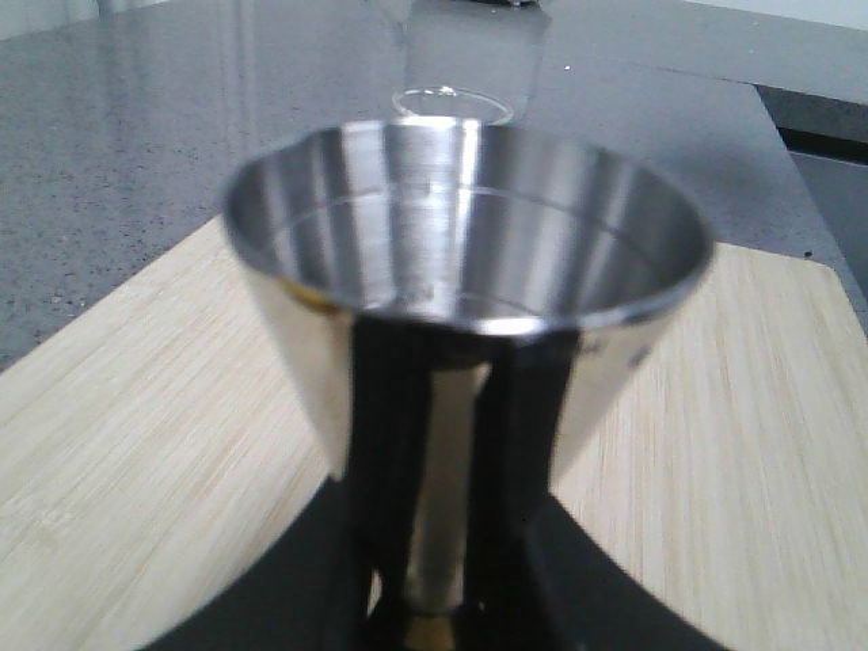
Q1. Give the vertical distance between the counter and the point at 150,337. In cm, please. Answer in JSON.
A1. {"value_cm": 1.9}

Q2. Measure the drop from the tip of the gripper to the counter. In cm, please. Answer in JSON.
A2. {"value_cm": 7.1}

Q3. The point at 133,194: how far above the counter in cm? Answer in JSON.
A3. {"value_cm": 0.0}

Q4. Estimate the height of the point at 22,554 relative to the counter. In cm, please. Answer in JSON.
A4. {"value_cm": 1.9}

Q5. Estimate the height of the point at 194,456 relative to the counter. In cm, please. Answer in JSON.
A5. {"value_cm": 1.9}

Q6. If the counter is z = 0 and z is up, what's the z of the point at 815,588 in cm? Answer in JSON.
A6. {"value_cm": 1.8}

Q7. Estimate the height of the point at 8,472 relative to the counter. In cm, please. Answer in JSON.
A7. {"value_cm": 1.9}

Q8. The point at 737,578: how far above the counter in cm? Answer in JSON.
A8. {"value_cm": 1.8}

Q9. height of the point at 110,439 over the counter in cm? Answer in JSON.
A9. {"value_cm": 1.9}

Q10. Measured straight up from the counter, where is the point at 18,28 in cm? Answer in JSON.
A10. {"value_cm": 0.0}

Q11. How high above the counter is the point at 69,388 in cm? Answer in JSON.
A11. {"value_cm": 1.9}

